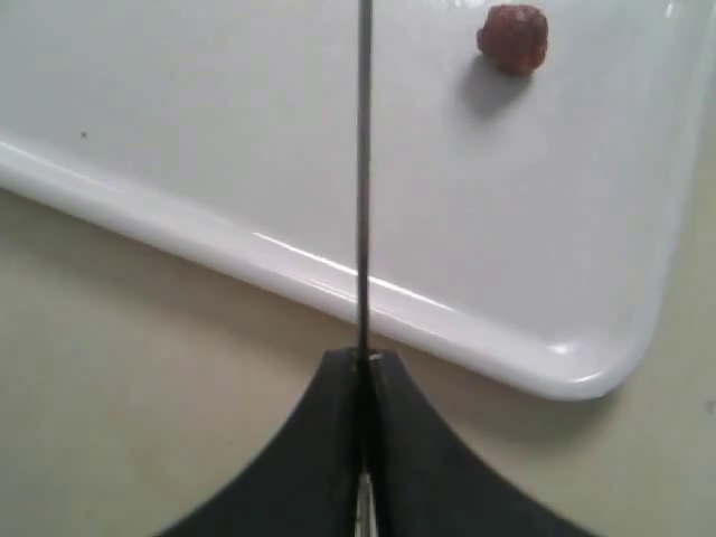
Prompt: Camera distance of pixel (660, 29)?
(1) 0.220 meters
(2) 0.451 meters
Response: 1

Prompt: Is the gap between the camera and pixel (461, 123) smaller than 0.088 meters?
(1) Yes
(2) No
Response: 2

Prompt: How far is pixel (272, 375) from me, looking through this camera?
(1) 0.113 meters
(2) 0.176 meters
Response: 2

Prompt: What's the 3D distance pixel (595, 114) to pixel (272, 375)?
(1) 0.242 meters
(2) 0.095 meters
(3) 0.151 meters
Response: 3

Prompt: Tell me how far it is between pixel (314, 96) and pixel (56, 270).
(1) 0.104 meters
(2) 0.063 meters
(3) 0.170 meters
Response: 1

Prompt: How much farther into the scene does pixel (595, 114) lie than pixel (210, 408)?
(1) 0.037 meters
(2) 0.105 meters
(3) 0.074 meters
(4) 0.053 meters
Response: 1

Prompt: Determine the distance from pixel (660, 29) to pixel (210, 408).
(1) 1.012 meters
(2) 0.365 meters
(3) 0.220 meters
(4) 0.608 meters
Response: 3

